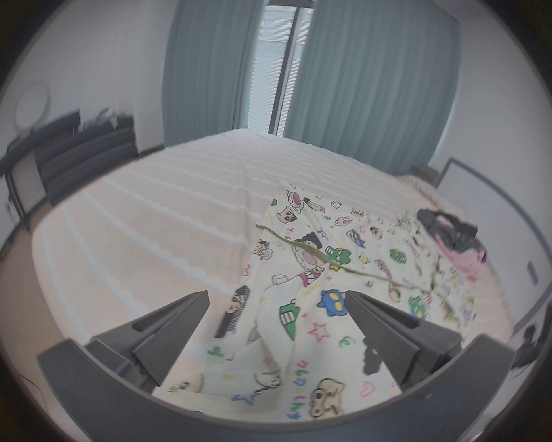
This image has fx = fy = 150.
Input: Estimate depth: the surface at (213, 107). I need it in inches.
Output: 52.5 inches.
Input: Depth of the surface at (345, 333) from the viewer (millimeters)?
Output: 142 millimeters.
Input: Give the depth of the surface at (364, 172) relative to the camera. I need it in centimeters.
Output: 81.6 centimeters.
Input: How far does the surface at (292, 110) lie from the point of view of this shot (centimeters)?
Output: 124.4 centimeters.
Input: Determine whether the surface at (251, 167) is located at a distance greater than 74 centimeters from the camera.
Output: No.
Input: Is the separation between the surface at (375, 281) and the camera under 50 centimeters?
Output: Yes.
